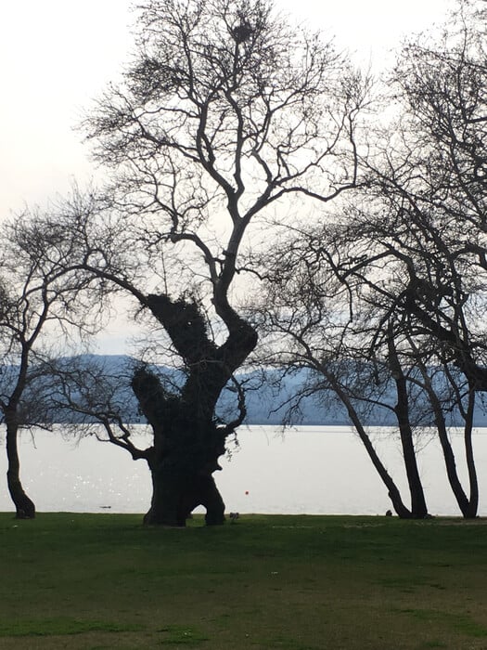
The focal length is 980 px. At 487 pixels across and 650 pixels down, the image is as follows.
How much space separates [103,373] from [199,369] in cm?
885

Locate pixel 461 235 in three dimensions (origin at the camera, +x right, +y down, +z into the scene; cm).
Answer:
(441, -181, 1980)

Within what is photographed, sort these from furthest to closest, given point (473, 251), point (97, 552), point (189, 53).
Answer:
point (189, 53) → point (97, 552) → point (473, 251)

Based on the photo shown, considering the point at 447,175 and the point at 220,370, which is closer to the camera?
the point at 447,175

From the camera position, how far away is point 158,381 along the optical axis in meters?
28.1

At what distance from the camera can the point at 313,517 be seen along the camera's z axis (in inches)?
1442

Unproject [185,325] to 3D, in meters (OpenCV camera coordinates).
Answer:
(-1.69, 0.01, 28.77)

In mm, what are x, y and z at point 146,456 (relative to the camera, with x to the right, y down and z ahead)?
(-2915, 3928, 29281)

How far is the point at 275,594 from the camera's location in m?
16.1

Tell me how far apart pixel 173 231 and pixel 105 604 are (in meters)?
15.8

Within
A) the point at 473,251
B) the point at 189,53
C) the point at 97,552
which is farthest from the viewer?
the point at 189,53

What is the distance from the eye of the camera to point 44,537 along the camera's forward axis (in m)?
26.1

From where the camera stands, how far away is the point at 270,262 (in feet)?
68.9

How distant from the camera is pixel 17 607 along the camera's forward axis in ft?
50.0

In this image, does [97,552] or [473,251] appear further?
[97,552]

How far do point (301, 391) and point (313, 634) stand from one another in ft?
64.0

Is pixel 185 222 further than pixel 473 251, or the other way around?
pixel 185 222

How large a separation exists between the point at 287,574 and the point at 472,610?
5.05m

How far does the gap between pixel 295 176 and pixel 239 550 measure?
11.8 m

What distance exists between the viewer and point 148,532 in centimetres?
2647

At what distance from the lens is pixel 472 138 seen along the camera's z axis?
18797mm

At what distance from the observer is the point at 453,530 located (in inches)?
1046

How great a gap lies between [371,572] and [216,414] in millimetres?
10830
